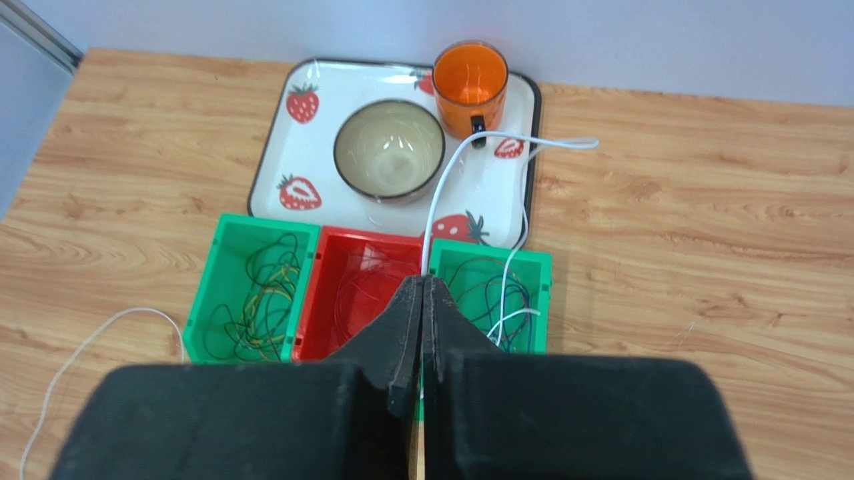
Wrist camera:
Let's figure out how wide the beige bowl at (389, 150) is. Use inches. Looks like 5.0 inches.
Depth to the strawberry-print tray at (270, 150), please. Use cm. Close to 57.7 centimeters.
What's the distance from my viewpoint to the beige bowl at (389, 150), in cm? It's about 55.0 centimeters away.
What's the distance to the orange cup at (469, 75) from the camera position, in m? 0.530 meters or so.
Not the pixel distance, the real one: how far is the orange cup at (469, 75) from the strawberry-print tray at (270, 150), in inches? The distance is about 11.0 inches.
